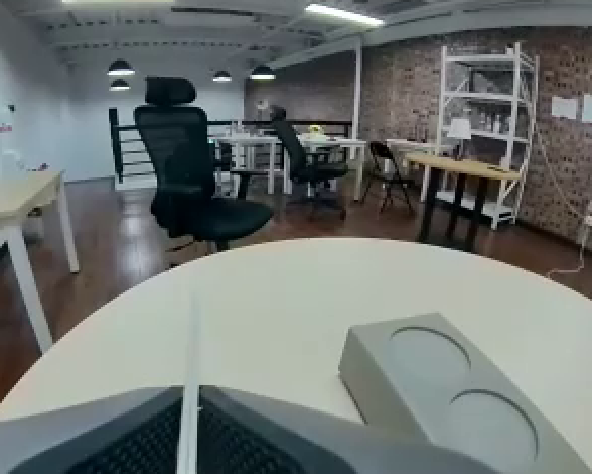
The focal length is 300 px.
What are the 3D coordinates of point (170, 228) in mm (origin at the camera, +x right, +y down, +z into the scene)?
(-592, -41, 1365)

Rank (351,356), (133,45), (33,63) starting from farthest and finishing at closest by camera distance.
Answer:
(133,45)
(33,63)
(351,356)

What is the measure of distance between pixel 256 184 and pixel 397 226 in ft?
6.862

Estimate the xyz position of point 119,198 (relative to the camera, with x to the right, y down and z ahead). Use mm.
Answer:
(-2308, -535, 3572)

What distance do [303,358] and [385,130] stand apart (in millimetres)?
5398

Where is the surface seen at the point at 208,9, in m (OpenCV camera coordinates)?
(-1.168, -3.720, 4.161)

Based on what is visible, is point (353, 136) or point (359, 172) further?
point (353, 136)

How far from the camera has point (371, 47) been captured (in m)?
5.049

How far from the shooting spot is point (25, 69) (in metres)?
2.753

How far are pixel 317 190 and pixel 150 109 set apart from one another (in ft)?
7.769

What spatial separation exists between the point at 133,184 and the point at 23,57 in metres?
2.520

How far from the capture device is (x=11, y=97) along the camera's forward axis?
7.814 ft

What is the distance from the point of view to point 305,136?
12.181ft

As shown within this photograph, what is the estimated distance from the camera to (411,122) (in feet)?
15.555

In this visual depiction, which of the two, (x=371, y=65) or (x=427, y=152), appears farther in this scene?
(x=371, y=65)

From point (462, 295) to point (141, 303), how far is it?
0.544m

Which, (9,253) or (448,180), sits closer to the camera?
(9,253)

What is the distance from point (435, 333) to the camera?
0.314m

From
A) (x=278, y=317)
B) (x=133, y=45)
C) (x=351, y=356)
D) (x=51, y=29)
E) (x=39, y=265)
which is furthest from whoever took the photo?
(x=133, y=45)

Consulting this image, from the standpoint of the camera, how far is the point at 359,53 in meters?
5.189

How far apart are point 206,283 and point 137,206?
333.0cm

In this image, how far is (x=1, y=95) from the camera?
2115mm

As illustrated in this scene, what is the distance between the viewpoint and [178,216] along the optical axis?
134.3 centimetres
